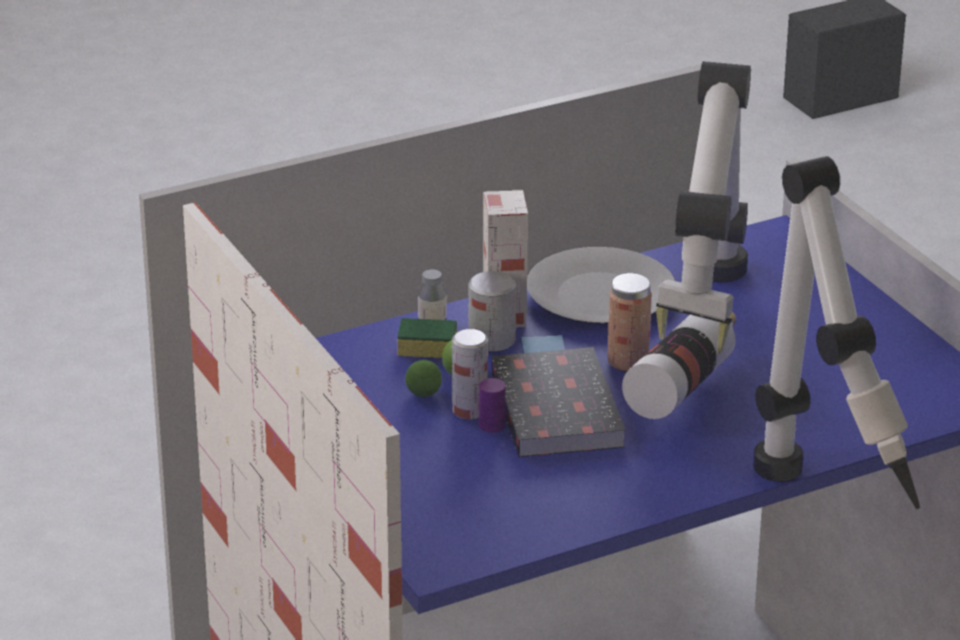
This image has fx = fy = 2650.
- the ball seen at (423, 378) depth: 4.0 metres
- Euclidean the box seen at (507, 242)–the ball seen at (423, 378): 0.3 metres
- spatial distance point (717, 153) to point (204, 518): 1.0 metres
- Distance (the cylinder seen at (492, 405), point (855, 416)): 0.6 metres
- camera-to-book seen at (558, 402) distance: 4.0 metres
